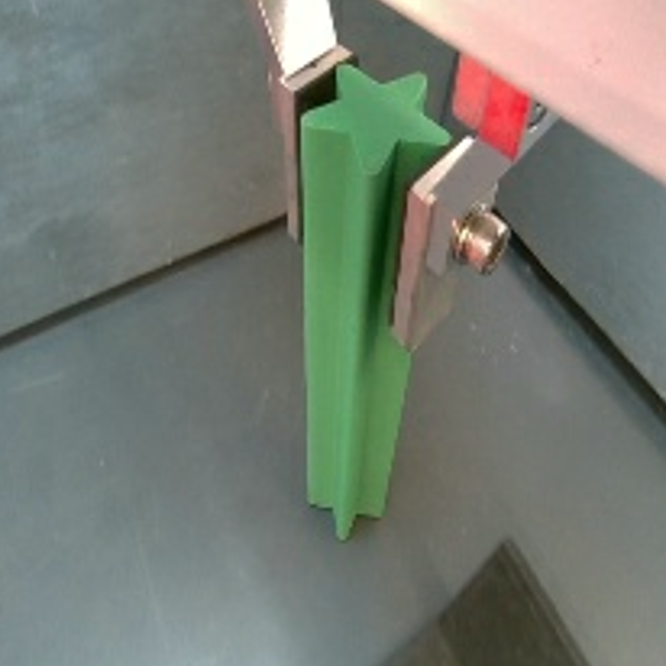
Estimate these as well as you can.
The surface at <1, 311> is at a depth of 27.5 centimeters.
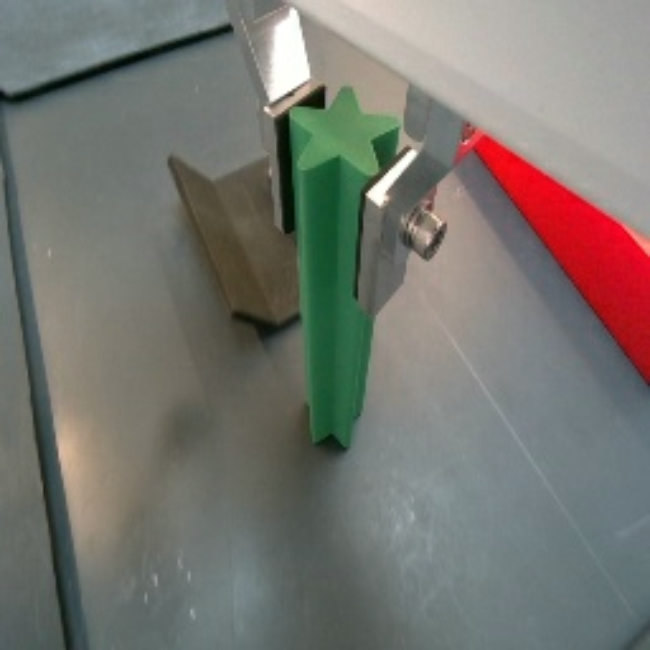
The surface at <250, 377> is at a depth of 25.4 centimeters.
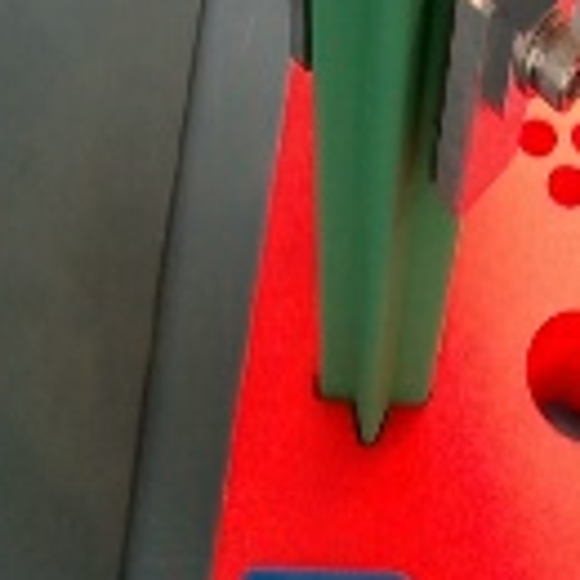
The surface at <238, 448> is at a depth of 22.0 centimeters.
